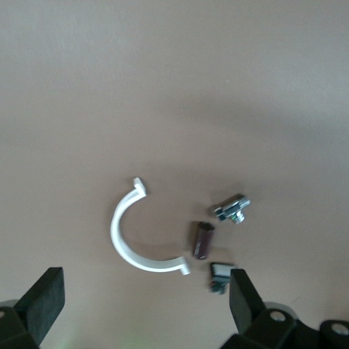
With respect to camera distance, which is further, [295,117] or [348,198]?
[348,198]

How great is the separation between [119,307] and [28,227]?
24.0 centimetres

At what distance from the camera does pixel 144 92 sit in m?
0.42

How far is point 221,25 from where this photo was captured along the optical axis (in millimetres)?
392

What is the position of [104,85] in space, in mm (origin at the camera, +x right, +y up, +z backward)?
(-102, 130, -409)

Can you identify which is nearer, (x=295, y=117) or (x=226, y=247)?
(x=295, y=117)

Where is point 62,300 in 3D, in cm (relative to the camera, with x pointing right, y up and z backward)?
(-6.3, -7.1, -15.4)

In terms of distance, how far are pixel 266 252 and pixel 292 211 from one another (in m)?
0.09

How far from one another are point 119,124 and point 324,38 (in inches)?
12.60

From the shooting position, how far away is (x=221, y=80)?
417mm

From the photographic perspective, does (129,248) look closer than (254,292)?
No

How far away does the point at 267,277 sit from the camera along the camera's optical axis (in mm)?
549

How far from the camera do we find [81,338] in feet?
1.90

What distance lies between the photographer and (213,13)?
386 mm

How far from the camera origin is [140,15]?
0.38 meters

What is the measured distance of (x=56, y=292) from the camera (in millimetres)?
143

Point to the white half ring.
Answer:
(118,236)

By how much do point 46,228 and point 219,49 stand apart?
1.328ft
